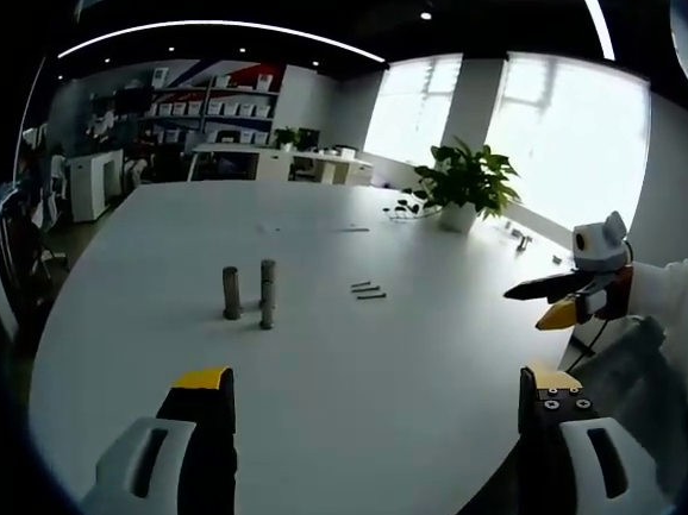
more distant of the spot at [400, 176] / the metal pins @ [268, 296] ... the spot at [400, 176]
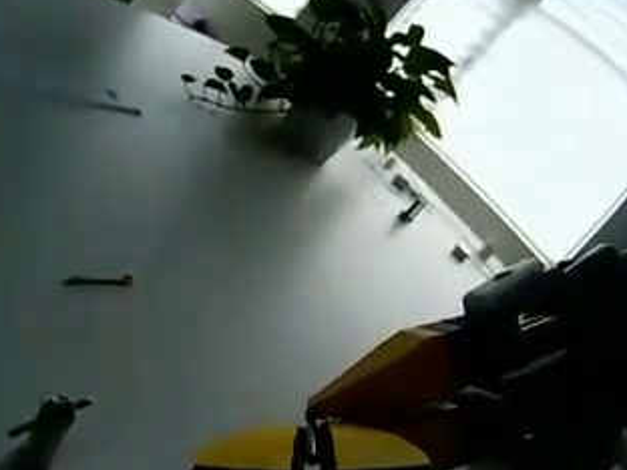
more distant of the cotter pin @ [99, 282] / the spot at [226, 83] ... the spot at [226, 83]
